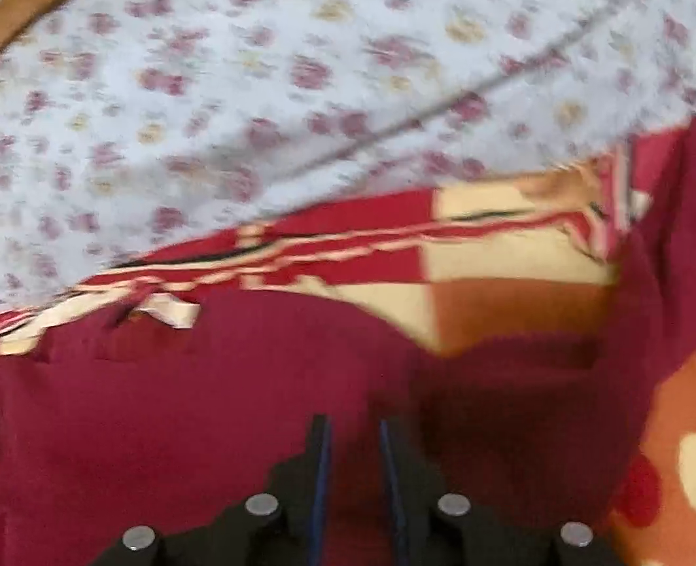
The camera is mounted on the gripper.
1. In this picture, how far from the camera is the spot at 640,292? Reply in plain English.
The spot at 640,292 appears at a camera distance of 14.0 centimeters.
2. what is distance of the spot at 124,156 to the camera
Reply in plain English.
The range from the camera to the spot at 124,156 is 30.0 centimeters.
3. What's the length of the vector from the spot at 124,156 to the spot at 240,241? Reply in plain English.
The distance separating the spot at 124,156 and the spot at 240,241 is roughly 13.7 centimeters.
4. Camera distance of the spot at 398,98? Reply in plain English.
The distance from the camera to the spot at 398,98 comes out to 26.2 centimeters.
